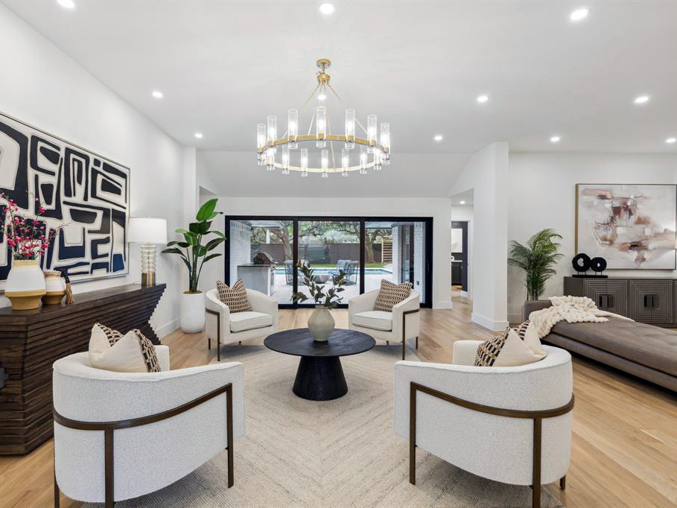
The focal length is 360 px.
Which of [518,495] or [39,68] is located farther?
[39,68]

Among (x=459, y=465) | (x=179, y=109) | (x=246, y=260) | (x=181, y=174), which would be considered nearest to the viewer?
(x=459, y=465)

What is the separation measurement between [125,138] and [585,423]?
5.08 m

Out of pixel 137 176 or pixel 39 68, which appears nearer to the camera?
pixel 39 68

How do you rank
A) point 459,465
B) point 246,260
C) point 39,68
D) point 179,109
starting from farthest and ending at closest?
point 246,260, point 179,109, point 39,68, point 459,465

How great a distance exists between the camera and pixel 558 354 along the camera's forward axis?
6.19 feet

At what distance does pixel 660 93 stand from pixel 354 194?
4605 millimetres

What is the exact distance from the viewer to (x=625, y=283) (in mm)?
5917

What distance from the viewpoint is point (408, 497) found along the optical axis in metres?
1.85

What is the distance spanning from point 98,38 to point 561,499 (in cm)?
432

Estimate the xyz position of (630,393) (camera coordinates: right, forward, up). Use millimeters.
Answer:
(2603, 3354, -1248)

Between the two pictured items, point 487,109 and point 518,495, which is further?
point 487,109

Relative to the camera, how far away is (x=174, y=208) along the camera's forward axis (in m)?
5.34

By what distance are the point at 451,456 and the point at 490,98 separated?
3.69m

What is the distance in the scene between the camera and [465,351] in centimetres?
250

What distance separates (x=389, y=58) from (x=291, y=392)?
3.02m

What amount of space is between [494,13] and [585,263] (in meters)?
4.92

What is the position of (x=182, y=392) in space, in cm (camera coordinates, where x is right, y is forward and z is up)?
(-73, 166, -65)

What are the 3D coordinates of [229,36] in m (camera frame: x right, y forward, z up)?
(-0.85, 2.77, 1.69)

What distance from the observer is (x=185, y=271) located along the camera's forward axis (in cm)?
571

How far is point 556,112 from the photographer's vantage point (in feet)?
14.8

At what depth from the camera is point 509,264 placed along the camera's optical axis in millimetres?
6320

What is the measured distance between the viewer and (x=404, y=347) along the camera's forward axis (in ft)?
13.8
